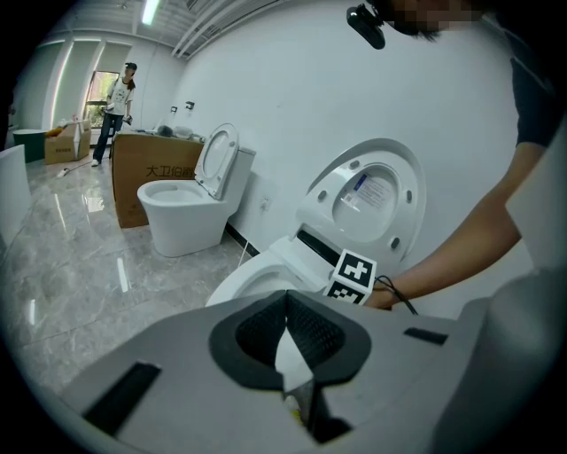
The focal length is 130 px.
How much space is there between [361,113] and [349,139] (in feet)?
0.494

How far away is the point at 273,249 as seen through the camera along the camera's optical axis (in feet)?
1.682

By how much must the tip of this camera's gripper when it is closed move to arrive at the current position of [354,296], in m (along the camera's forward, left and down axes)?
(0.066, -0.099, 0.054)

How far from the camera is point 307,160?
0.661m

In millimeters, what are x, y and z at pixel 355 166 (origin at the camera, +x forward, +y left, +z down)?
(439, -264, -223)

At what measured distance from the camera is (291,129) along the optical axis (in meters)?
0.674

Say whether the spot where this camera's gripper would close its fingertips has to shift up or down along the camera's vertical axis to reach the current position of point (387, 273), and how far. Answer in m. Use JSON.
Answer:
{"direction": "down", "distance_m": 0.098}

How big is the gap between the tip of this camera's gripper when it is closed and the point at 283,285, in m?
0.478

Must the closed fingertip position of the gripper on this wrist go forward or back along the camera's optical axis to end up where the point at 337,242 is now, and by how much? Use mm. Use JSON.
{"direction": "forward", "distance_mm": 330}

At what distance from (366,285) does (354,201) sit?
397 mm

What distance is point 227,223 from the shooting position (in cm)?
111.1

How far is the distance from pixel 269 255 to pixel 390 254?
41.8 centimetres

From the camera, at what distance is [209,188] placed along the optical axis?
0.724 metres

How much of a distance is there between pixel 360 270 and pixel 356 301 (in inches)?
1.88

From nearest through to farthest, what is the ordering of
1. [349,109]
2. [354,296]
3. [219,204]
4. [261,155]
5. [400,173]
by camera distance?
[354,296] → [400,173] → [349,109] → [219,204] → [261,155]

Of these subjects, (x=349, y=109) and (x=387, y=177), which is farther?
(x=349, y=109)

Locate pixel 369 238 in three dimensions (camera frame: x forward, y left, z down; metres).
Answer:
(0.427, -0.303, 0.046)

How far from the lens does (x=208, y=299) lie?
23.68 inches

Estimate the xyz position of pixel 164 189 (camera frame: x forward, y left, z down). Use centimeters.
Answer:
(65.8, 75.7, -23.2)

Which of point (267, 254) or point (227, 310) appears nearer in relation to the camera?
point (227, 310)

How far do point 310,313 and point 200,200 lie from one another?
0.774 m

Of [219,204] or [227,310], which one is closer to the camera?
[227,310]

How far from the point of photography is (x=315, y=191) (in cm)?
47.3

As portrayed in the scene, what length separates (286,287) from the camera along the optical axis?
54.1 centimetres

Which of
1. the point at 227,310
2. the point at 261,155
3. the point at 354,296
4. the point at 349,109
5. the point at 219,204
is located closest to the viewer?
the point at 227,310

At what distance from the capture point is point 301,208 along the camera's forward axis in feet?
1.596

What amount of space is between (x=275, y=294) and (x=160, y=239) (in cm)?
84.7
